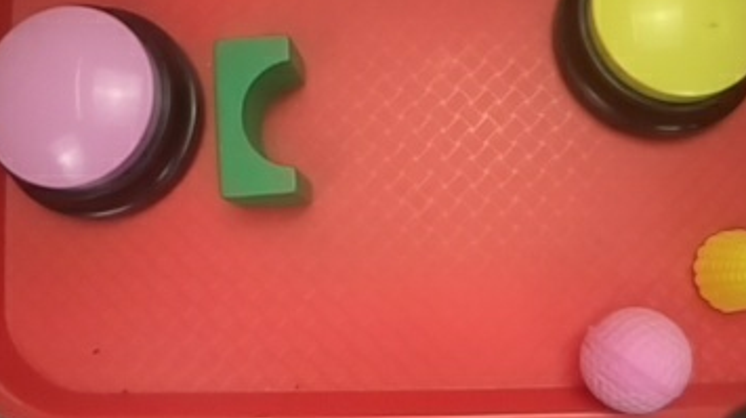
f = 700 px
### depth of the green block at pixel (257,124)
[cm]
27.3 cm.

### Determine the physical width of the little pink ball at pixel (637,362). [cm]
4.1 cm.

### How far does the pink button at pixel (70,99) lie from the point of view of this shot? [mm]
251 mm.

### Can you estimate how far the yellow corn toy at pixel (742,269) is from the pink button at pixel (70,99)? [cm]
25.7 cm.

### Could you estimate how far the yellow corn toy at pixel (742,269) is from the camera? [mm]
254 mm.

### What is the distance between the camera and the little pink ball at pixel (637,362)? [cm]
24.7 cm.

